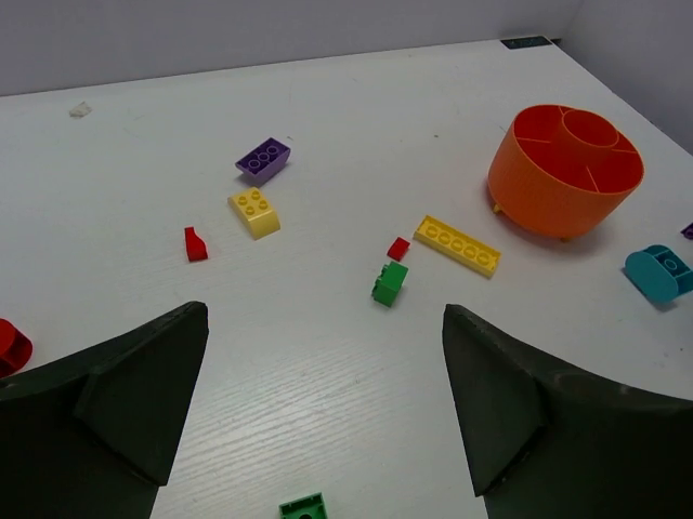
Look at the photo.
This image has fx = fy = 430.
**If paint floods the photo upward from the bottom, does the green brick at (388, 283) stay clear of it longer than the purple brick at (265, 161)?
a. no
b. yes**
a. no

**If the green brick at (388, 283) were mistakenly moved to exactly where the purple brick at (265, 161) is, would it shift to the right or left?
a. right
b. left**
b. left

